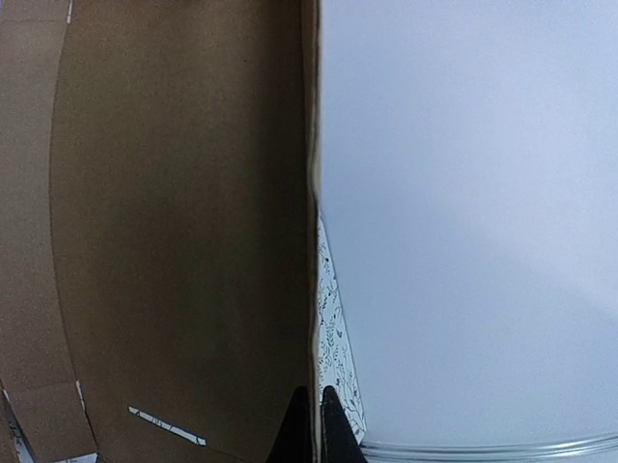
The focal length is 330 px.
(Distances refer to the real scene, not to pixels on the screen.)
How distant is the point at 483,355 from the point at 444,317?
10.7 cm

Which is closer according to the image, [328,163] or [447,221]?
[447,221]

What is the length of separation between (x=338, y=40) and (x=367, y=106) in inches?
5.34

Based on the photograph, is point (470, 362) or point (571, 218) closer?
point (571, 218)

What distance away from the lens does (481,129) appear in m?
0.449

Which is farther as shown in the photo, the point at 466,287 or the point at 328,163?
the point at 328,163

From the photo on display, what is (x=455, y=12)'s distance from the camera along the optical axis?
421mm

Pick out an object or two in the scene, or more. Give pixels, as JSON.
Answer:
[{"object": "cardboard", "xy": [182, 222]}]

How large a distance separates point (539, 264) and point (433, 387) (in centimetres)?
30.7

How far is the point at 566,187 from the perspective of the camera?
1.322ft

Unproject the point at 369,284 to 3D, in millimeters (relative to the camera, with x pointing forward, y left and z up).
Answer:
(583, -106, -97)

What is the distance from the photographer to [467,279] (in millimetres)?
502

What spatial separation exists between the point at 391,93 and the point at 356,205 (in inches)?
7.96

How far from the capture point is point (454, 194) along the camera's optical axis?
0.489 meters

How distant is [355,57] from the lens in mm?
511

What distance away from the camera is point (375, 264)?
0.571 meters

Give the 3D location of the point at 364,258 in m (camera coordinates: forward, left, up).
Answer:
(0.578, -0.095, -0.050)

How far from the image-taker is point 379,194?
54.4cm
